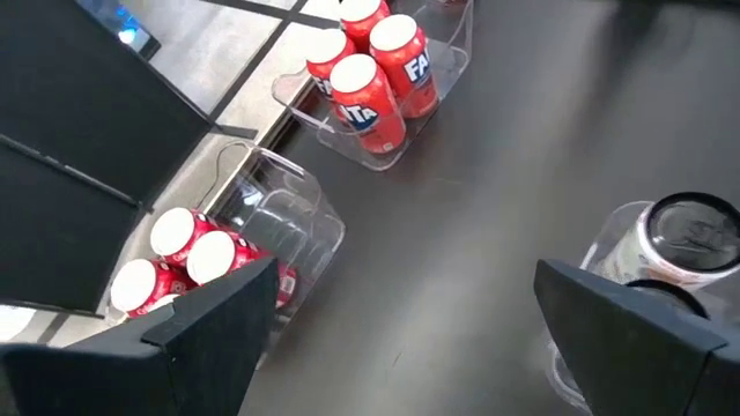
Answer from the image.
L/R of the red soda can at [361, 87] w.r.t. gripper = left
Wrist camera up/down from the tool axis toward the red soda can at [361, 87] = up
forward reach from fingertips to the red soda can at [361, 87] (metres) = 0.34
